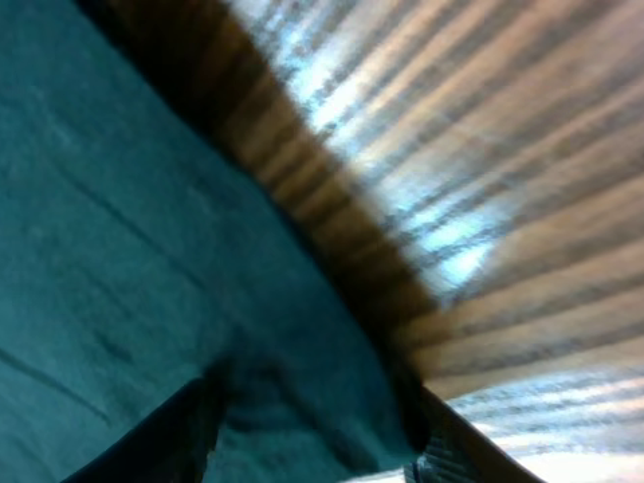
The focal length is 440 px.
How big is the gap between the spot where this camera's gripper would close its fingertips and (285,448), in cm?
2.0

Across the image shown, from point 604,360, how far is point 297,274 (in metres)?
0.05

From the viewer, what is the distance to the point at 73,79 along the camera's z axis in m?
0.07

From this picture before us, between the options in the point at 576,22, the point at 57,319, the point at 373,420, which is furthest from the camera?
the point at 57,319

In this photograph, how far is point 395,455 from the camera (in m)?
0.09

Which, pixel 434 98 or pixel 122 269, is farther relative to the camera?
pixel 122 269

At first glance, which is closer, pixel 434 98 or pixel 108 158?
pixel 434 98

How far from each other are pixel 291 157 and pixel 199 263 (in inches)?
1.23

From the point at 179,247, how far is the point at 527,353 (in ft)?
0.22

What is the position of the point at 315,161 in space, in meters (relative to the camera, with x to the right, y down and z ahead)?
(-0.001, -0.012, 0.066)

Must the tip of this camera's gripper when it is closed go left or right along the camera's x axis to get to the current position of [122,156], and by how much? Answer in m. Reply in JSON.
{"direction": "left", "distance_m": 0.032}

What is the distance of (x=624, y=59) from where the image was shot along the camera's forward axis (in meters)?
0.04

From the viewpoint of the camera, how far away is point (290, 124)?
0.06m

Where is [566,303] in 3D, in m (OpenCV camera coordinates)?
(0.037, 0.009, 0.066)

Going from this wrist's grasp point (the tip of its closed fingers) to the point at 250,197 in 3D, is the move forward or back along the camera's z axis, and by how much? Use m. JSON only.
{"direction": "back", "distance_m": 0.022}

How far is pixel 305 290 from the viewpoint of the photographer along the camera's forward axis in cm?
7.9

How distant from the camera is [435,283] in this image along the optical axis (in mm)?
73

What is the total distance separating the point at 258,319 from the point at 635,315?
0.06m

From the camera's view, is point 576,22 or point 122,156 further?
point 122,156

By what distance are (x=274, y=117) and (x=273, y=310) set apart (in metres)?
0.04

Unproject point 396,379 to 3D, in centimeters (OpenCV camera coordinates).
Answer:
(1.5, 2.9, 9.1)

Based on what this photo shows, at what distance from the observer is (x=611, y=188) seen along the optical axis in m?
0.05

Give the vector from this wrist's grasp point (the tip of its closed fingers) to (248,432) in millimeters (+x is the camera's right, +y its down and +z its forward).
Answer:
(-15, 12, 11)

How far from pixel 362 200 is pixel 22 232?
0.08 meters

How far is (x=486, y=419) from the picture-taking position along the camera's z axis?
91mm

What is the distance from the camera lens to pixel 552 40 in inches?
1.81

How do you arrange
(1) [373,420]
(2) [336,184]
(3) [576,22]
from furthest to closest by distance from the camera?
(1) [373,420]
(2) [336,184]
(3) [576,22]
